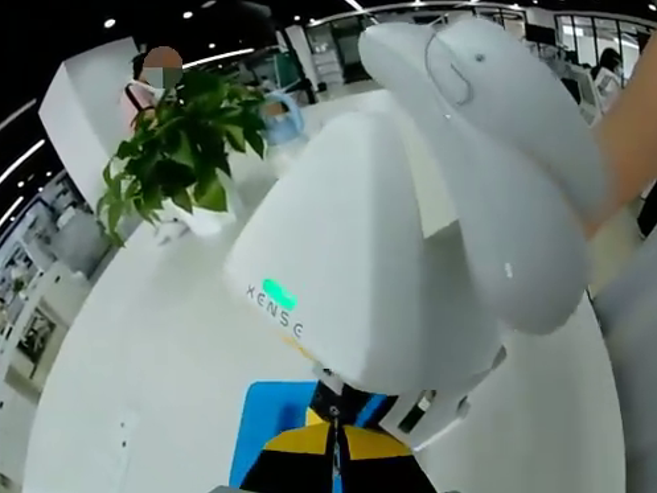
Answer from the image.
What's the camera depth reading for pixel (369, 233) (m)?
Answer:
0.042 m or so.
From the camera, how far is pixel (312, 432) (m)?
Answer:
0.090 m or so.
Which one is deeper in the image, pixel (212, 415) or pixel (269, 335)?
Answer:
Pixel (269, 335) is farther.
